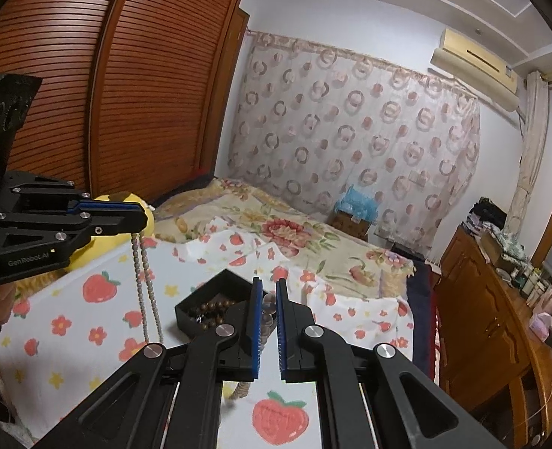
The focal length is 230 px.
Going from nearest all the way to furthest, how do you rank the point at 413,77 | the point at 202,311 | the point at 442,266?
the point at 202,311 → the point at 413,77 → the point at 442,266

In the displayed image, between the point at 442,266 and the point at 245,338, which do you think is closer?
the point at 245,338

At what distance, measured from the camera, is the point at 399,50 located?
1357mm

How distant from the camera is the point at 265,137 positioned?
213.1cm

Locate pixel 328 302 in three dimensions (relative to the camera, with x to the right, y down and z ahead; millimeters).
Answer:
(194, 286, 809)

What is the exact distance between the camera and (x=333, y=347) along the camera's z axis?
0.228ft

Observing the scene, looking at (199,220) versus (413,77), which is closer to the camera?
(199,220)

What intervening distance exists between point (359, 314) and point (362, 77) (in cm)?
184.4

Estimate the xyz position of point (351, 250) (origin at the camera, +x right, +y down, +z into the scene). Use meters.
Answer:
(0.425, 0.142, 1.244)

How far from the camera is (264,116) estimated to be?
205.3 cm

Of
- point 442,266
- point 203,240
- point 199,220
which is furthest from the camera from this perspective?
point 442,266

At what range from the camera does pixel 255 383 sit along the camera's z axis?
0.278 m

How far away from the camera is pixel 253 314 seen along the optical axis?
0.089 metres

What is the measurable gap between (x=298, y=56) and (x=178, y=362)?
7.554 ft

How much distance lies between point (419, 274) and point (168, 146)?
5.185 feet

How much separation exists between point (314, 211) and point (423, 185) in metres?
1.070

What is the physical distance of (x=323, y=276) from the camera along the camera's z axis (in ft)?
3.321

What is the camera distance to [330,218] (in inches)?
85.61

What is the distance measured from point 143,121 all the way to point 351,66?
1713 mm

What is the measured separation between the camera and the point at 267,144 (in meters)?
2.153

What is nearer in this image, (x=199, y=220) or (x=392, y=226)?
(x=199, y=220)

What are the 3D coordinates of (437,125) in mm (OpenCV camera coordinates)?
(1364, -834, 1466)

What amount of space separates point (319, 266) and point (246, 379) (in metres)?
1.036
